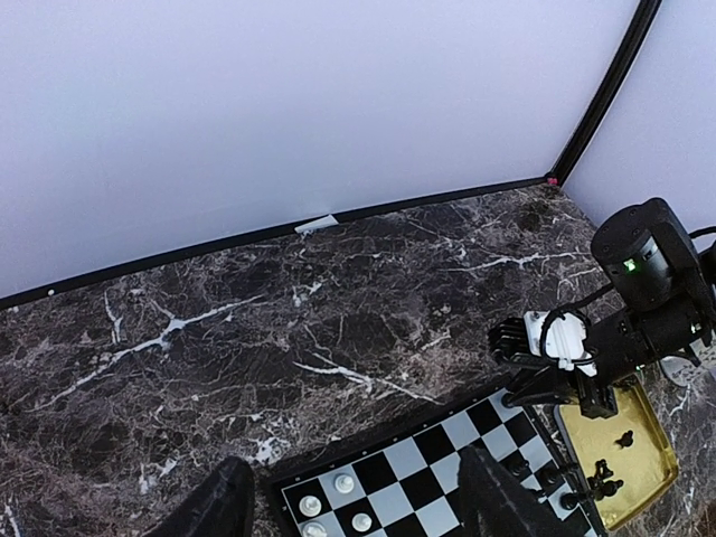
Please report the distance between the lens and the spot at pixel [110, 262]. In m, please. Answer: It's 0.408 metres away.
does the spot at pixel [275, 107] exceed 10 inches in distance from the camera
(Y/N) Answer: Y
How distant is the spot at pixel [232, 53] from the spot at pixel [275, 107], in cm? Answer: Around 8.2 centimetres.
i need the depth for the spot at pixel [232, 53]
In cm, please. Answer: The spot at pixel [232, 53] sits about 30.5 centimetres away.
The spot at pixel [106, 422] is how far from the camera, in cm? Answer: Looks like 29.1 centimetres.
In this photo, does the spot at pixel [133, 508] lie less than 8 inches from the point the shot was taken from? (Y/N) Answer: N
